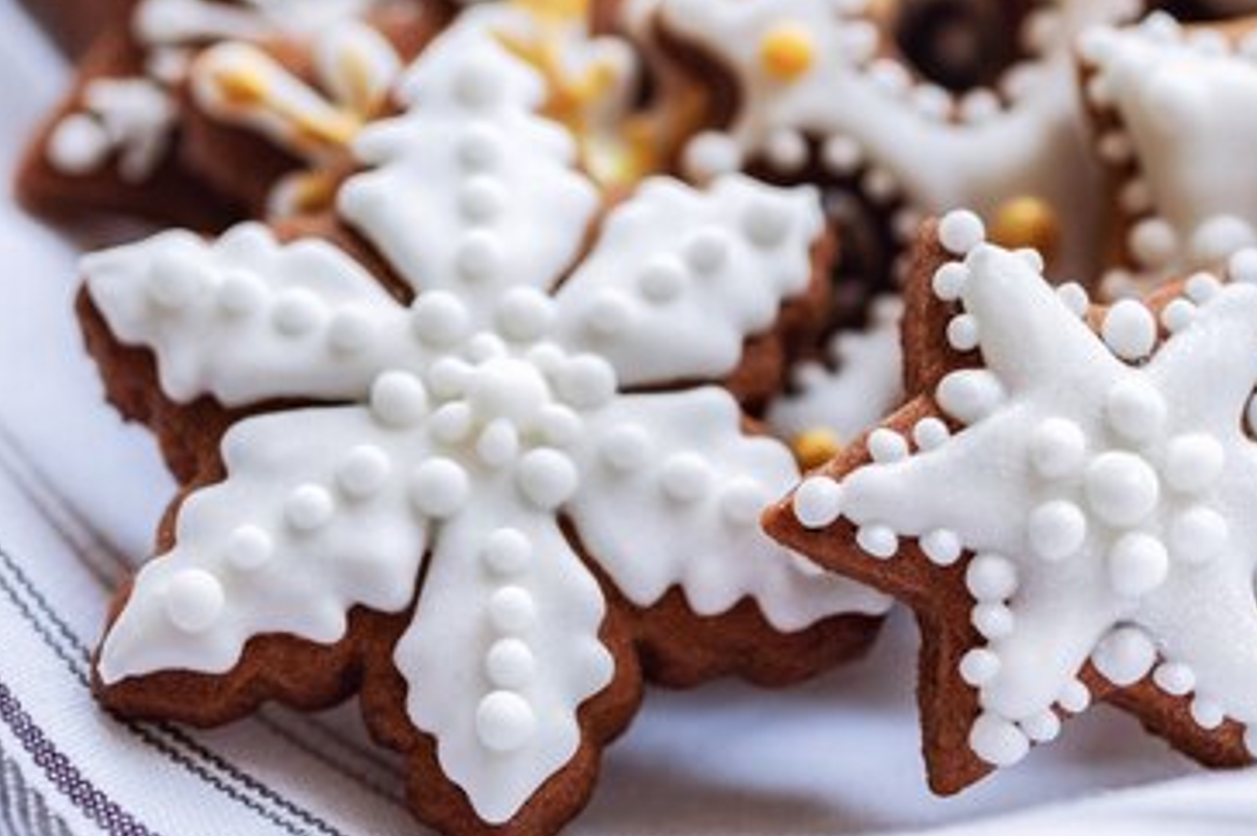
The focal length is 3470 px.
The breadth of the cookie with beaded icing edge near [467, 450] is about 6.9 centimeters.
